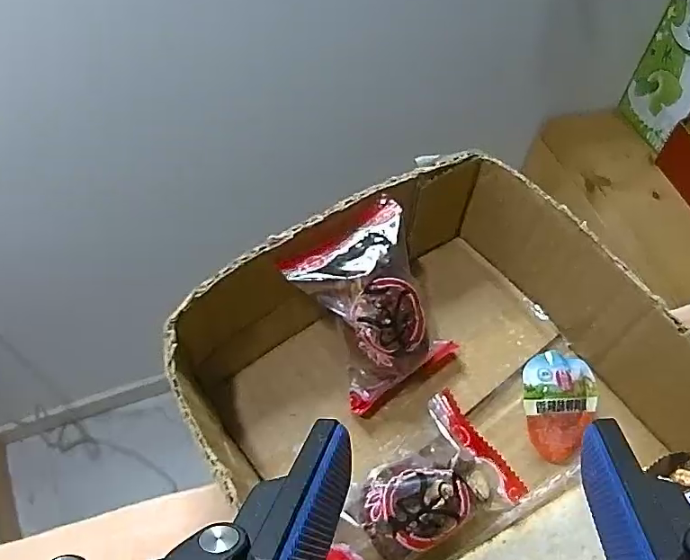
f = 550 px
(1) Camera-to-pixel <436, 246> range? Spell it out.
Solution: two hundred eighty-two millimetres
(2) what depth is pixel <520, 485> at
Spell it out.
Solution: two hundred four millimetres
(3) Tell me how far into the scene pixel <481, 320> sits, measured from the camera. Spell it out.
Solution: two hundred fifty-seven millimetres
(4) Give the depth of pixel <298, 211> relative to the camera. Spell it out.
Solution: six hundred ninety-seven millimetres
(5) Between pixel <222, 304> and pixel <215, 147>, which is nearer the lens?
Solution: pixel <222, 304>
(6) I want to know how far pixel <519, 554> is from the camera. Spell it out.
Solution: one hundred seventy millimetres
